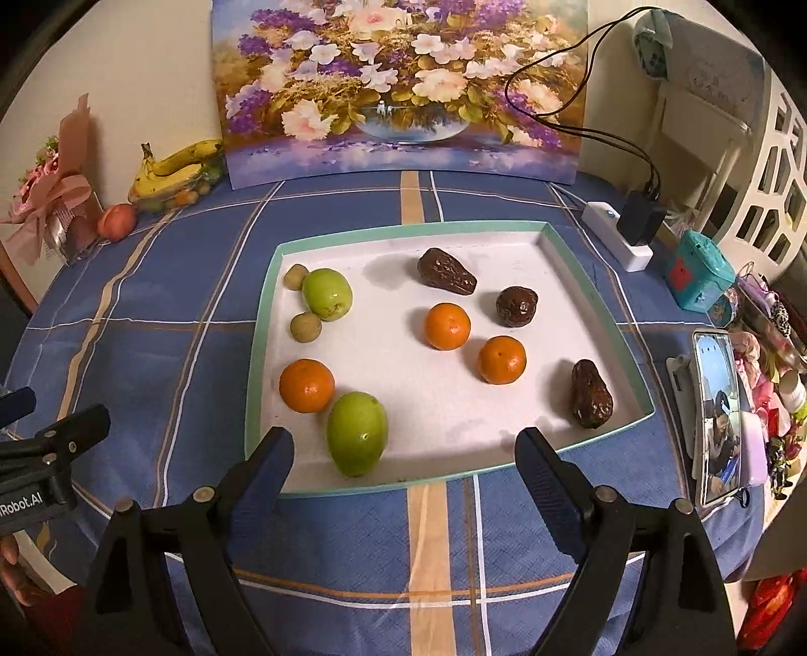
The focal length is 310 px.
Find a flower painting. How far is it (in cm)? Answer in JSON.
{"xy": [323, 85], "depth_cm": 31.2}
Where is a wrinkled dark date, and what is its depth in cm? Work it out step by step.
Location: (441, 272)
Opposite edges: (419, 259), (474, 289)
Apparent span = sqrt((474 - 419)^2 + (289 - 259)^2) = 63 px
Real span ≈ 5.4 cm
Depth = focal length * real span / apparent span = 310 * 5.4 / 63 = 26.6 cm
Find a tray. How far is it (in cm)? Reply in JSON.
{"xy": [452, 424], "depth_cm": 20.2}
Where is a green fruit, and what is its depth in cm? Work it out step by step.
Location: (357, 420)
Opposite edges: (357, 392), (357, 476)
Apparent span = 476 - 392 = 84 px
Real span ≈ 5.0 cm
Depth = focal length * real span / apparent span = 310 * 5.0 / 84 = 18.5 cm
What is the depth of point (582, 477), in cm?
7.2
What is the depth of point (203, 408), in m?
0.209
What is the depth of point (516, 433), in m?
0.197
